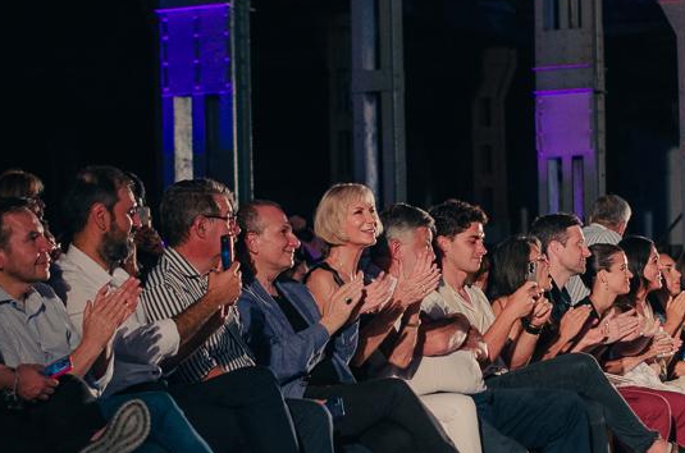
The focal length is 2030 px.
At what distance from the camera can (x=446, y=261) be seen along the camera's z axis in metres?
8.38

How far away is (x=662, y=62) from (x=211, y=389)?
938 inches

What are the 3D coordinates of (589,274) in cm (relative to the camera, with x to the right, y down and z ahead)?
(116, 23, 951)

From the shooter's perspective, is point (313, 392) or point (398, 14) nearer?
point (313, 392)

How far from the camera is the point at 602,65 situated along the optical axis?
641 inches

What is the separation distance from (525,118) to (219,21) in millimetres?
20313

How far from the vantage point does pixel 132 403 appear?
5.79 meters

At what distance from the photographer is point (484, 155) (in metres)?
25.0

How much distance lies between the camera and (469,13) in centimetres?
2399

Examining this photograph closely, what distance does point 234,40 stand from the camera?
11.2 meters

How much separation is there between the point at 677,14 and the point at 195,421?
1450 centimetres

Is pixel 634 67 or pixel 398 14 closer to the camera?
pixel 398 14

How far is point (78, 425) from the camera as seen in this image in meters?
5.85

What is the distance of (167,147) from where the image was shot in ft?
37.1

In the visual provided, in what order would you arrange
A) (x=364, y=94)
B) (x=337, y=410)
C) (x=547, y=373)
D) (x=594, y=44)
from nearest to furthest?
(x=337, y=410)
(x=547, y=373)
(x=364, y=94)
(x=594, y=44)

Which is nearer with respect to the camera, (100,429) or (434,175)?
(100,429)

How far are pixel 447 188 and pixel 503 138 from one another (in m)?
5.10

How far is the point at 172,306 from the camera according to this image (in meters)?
6.80

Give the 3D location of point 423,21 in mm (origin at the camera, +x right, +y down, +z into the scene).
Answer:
(924, -2353, 23328)

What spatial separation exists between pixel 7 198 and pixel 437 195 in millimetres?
24016

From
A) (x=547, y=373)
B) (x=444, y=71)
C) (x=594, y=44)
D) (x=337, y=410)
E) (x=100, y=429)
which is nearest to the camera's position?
(x=100, y=429)

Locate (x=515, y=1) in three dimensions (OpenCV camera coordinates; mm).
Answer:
(2055, -2669, 24224)

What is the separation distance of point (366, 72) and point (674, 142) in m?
21.6
